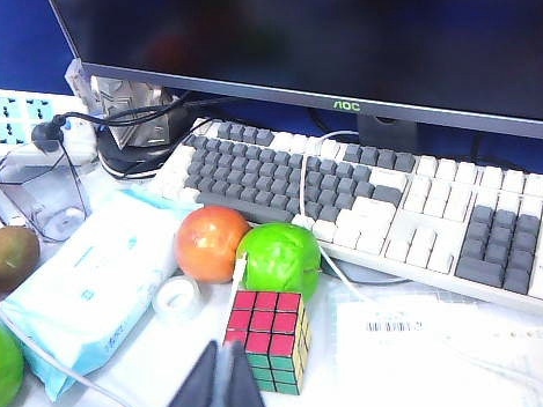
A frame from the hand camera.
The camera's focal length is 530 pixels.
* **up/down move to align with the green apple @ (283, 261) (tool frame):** 0.25 m down.
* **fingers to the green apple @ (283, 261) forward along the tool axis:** 0.28 m.
